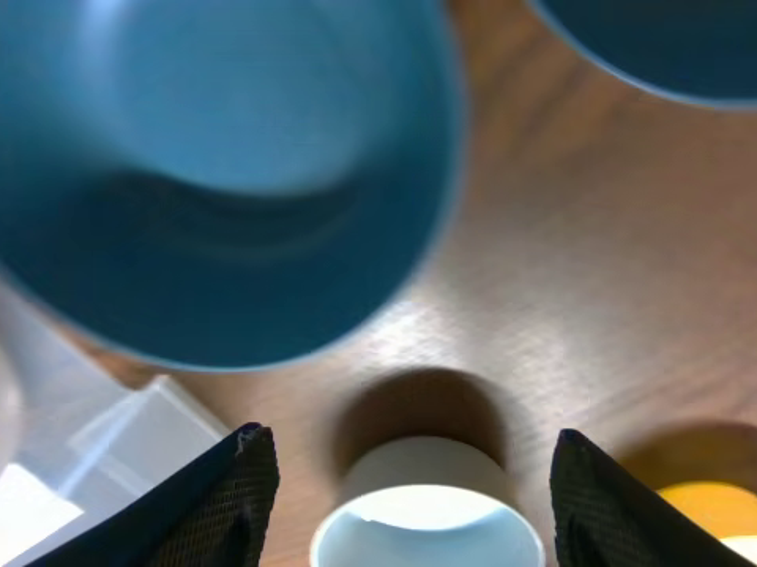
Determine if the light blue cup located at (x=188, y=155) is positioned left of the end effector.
Yes

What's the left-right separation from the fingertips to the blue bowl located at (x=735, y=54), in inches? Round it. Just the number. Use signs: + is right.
4

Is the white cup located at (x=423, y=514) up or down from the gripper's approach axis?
down

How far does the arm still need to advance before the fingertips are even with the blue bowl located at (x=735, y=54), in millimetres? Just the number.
110

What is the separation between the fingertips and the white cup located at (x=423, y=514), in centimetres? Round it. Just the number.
25

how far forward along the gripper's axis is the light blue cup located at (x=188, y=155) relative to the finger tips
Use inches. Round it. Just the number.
6

